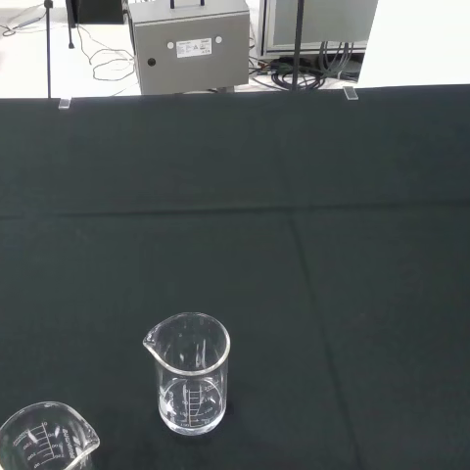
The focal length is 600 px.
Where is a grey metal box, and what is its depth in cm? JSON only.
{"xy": [190, 44], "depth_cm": 211.6}
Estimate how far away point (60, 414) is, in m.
0.47
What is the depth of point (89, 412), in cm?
56.9
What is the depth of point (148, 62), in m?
2.14
